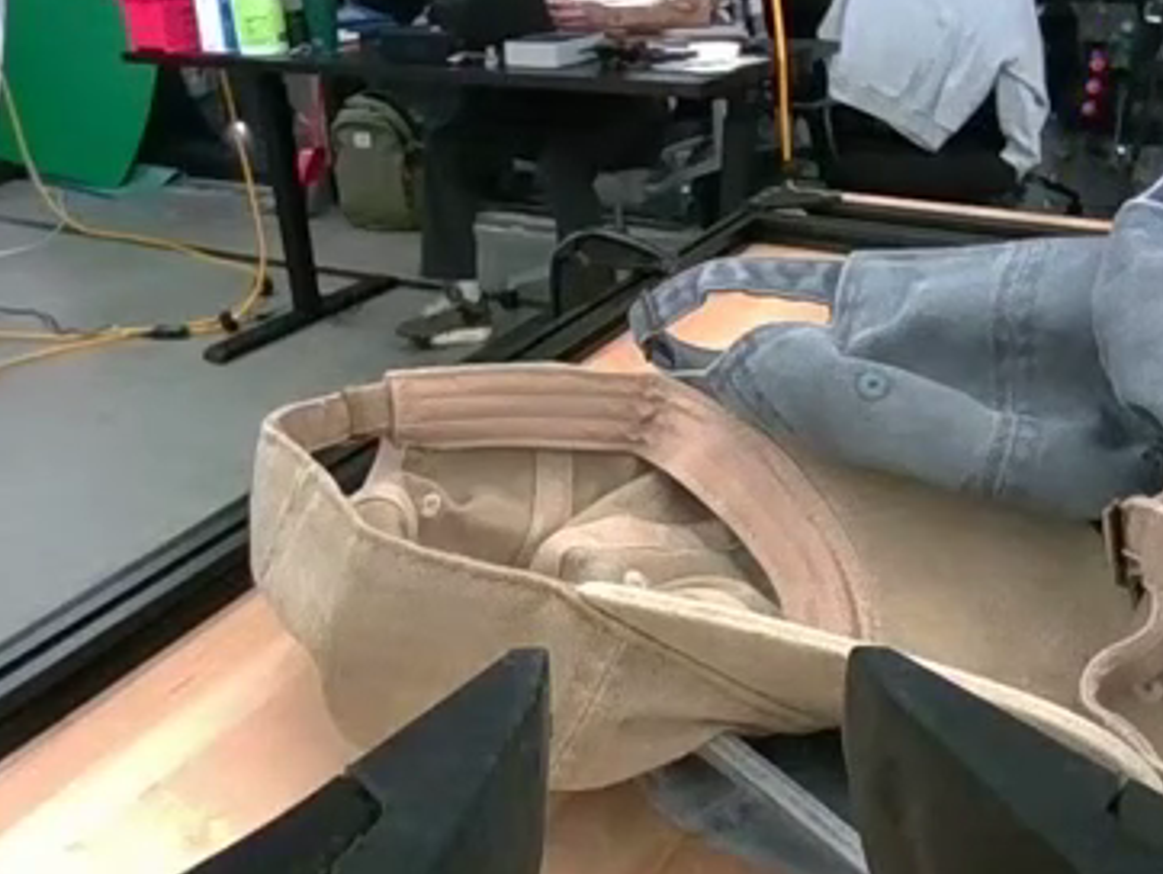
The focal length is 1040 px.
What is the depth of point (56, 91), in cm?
436.6
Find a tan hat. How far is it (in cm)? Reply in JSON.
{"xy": [676, 538], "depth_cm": 31.1}
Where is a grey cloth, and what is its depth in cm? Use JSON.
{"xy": [933, 27], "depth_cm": 290.1}
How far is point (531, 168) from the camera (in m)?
3.182
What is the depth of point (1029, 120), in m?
2.963
